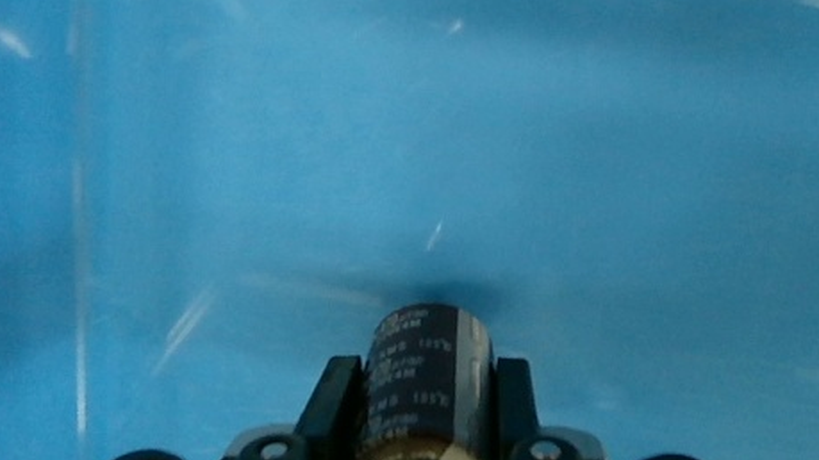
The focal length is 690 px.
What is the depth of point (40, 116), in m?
0.152
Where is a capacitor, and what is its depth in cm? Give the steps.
Pixel: (423, 427)
Endpoints: (363, 426), (495, 426)
Size in pixels = 495 - 363 = 132 px
Actual size ~ 2.5 cm
Depth = focal length * actual size / size in pixels = 690 * 2.5 / 132 = 13.1 cm
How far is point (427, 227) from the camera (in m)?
0.163
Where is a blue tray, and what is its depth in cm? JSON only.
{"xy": [16, 172], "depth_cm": 15.1}
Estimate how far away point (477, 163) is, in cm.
15.7
